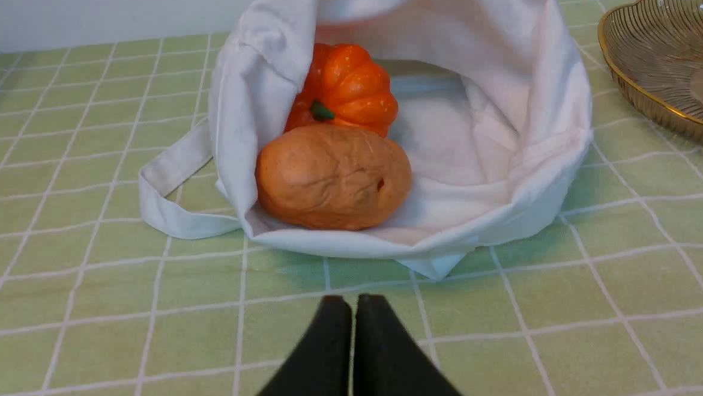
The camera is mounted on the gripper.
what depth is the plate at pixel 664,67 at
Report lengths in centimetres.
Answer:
43.0
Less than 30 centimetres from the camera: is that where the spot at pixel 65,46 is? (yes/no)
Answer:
no
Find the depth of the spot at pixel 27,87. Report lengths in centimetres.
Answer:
45.9
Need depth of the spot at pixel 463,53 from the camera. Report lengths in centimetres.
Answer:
34.3
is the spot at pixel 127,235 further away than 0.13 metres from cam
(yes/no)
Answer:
yes
